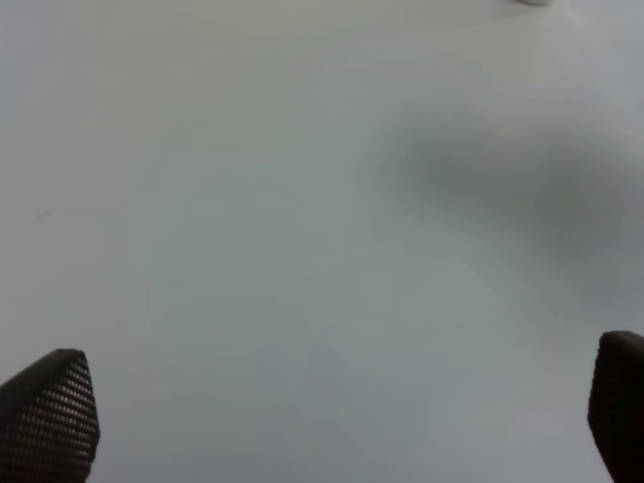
am i right that the surface at column 606, row 239 is further from camera than the surface at column 429, row 105
Write 1 for yes and 0 for no.
Answer:
0
Find the distance between the surface at column 503, row 170 and the camera. Give it in millimeters.
Answer:
about 461mm
How far from the camera would you say the surface at column 517, row 71 is? Give it in millimeters.
Answer:
about 520mm
